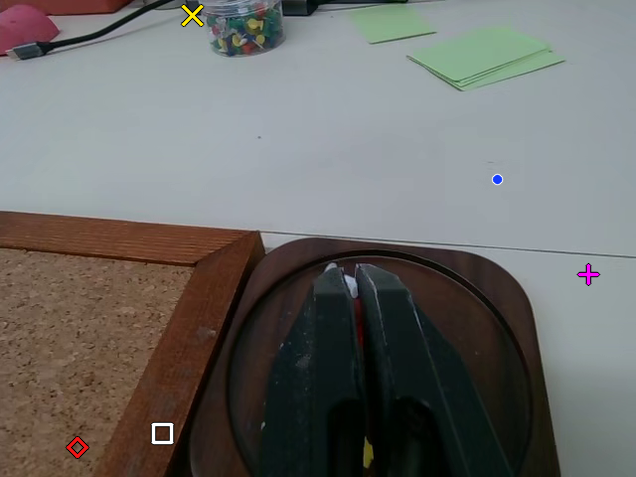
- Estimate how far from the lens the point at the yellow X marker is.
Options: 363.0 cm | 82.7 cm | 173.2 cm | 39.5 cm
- 39.5 cm
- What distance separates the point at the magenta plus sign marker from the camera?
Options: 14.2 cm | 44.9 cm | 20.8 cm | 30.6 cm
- 14.2 cm
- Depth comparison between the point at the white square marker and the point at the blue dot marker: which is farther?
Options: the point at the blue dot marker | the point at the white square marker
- the point at the blue dot marker
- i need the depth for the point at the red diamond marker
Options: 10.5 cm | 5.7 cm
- 10.5 cm
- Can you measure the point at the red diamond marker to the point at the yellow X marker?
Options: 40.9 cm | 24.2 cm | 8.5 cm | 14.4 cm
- 40.9 cm
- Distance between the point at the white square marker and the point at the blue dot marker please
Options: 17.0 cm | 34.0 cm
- 17.0 cm
